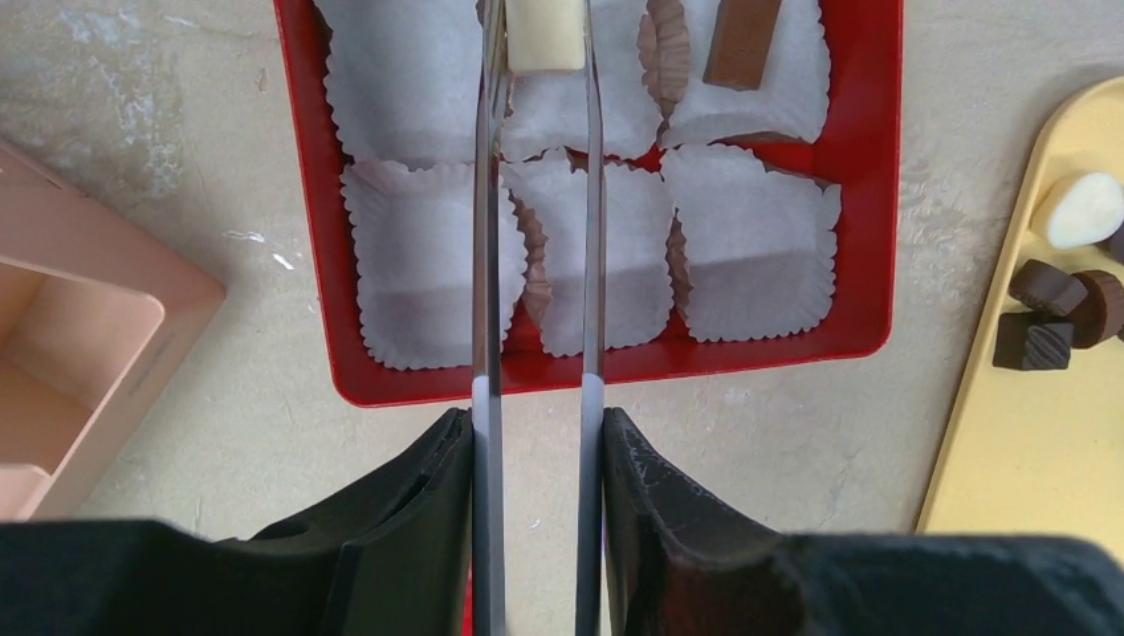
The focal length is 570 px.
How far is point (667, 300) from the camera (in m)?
0.244
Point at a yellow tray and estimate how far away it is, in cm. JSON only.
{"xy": [1027, 476], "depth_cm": 29.0}
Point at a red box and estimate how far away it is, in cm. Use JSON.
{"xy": [852, 155], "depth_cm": 21.5}
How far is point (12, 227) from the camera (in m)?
0.183
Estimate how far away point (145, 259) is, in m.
0.217
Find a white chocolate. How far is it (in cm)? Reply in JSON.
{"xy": [544, 49], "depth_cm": 15.0}
